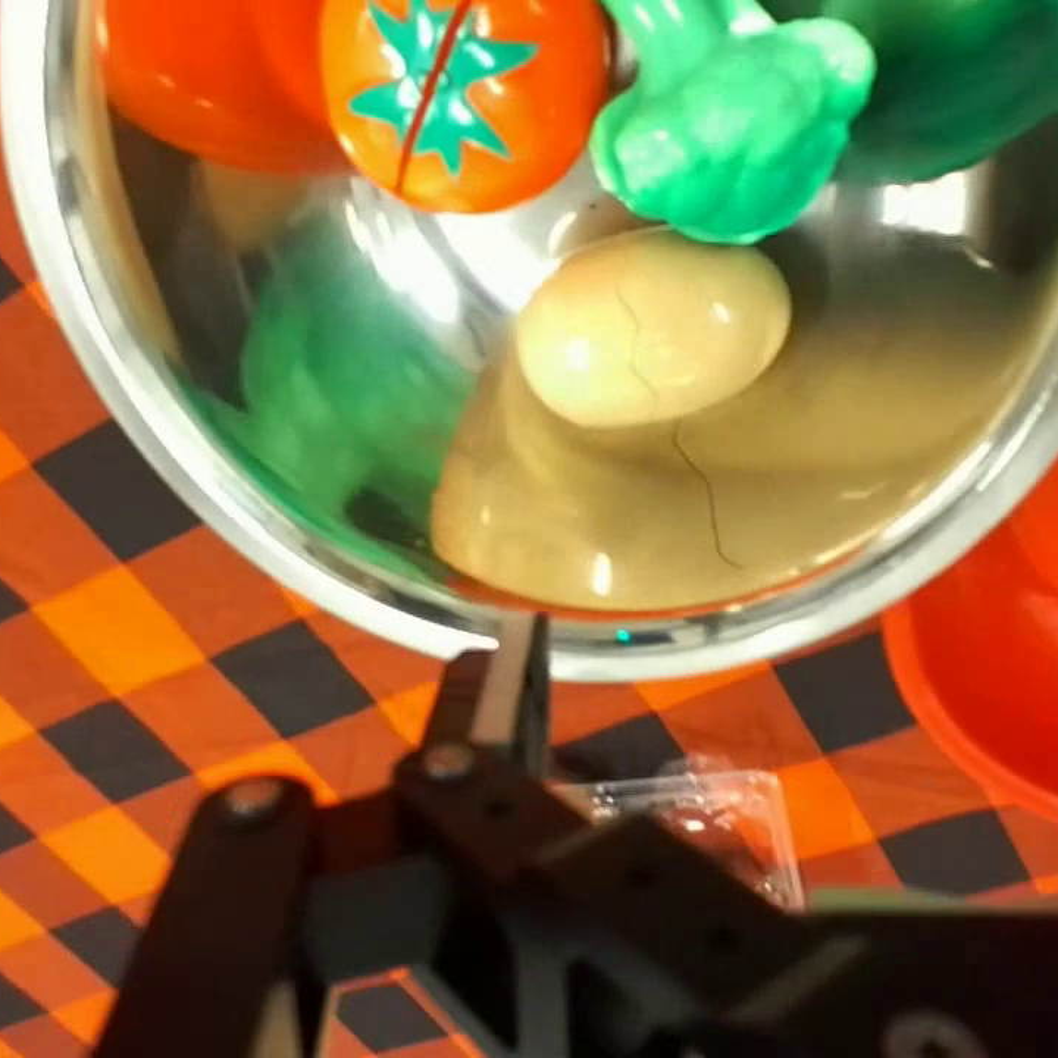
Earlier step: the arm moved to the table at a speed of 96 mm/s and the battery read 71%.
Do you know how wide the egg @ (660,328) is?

About 43 mm.

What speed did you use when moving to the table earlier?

I moved to the table at 96 mm/s.

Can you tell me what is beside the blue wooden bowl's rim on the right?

The bowl is shiny metal, not blue wood; a red rounded object is beside it.

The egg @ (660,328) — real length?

64 mm or so.

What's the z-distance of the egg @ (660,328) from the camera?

236 mm, roughly.

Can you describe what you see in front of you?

A shiny metal bowl holding a toy tomato, a green broccoli-like toy and a toy egg sits on an orange and black checked tablecloth, with a dark gripper in the foreground.

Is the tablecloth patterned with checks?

Yes, the tablecloth has a checked pattern.

